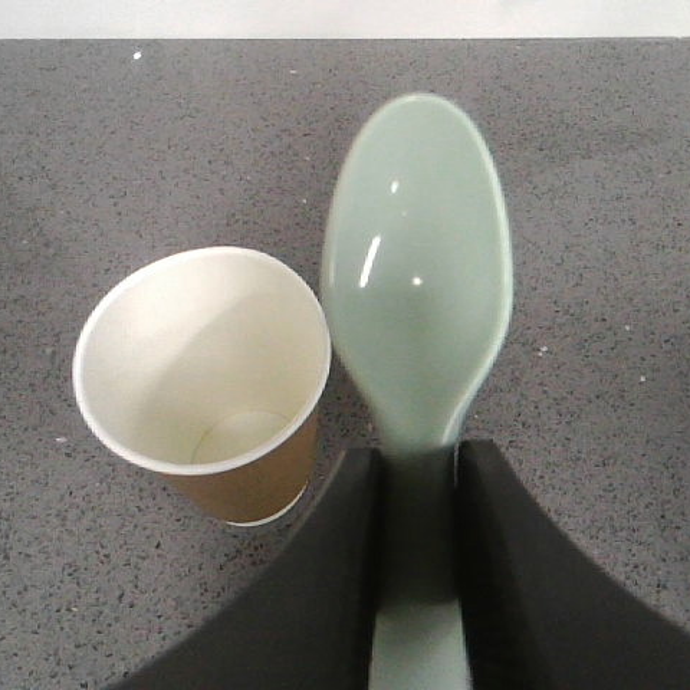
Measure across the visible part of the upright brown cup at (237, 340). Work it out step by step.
Actual size ≈ 8.6 cm
Endpoints: (154, 471), (285, 266)
Apparent size = √((285 - 154)² + (471 - 266)²) = 243 px
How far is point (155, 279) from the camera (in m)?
0.267
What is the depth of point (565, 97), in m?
0.511
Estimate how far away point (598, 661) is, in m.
0.062
